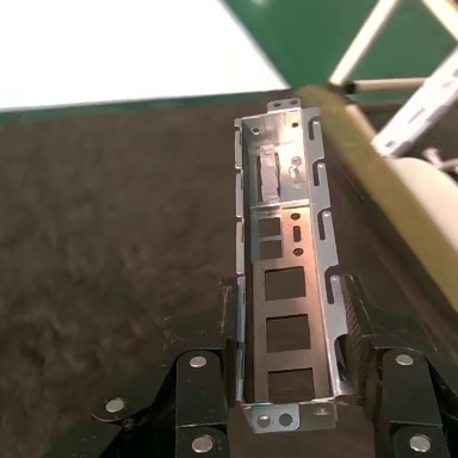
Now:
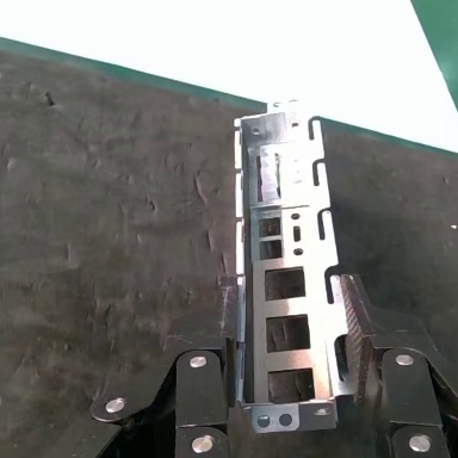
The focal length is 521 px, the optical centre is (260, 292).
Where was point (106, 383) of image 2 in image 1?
[6, 369]
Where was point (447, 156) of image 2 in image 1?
[233, 101]
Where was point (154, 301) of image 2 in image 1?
[22, 298]
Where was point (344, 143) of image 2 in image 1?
[139, 120]
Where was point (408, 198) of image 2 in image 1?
[207, 148]
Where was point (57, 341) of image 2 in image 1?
out of view
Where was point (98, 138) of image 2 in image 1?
out of view
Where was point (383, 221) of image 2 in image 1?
[191, 174]
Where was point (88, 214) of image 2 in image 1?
out of view
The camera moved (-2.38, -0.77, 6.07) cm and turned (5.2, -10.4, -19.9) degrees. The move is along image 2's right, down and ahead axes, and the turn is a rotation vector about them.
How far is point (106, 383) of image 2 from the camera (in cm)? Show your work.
Match in image 1: (6, 369)
Lens distortion: small
Without the rotation = (6, 369) rotated by (-5.2, 10.4, 19.9) degrees = (93, 339)
Parallax in y = 339 − 383 = -44 px
Pixels from centre = 339 − 292 = 47 px
Depth = (focal length × move down − pixels from centre × move ahead) ÷ parallax = (521 × (-0.77) − 47 × 6.07) ÷ (-44) = (-401.17 − 285.29) ÷ (-44) = -686.46 ÷ (-44) = 15.6 cm
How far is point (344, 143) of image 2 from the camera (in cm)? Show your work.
Match in image 1: (139, 120)
Lens distortion: small
Without the rotation = (139, 120) rotated by (-5.2, 10.4, 19.9) degrees = (290, 159)
Parallax in x = 290 − 344 = -54 px
Pixels from centre = 290 − 260 = 30 px
Depth = (focal length × move right − pixels from centre × move ahead) ÷ parallax = (521 × (-2.38) − 30 × 6.07) ÷ (-54) = (-1239.98 − 182.1) ÷ (-54) = -1422.08 ÷ (-54) = 26.3 cm
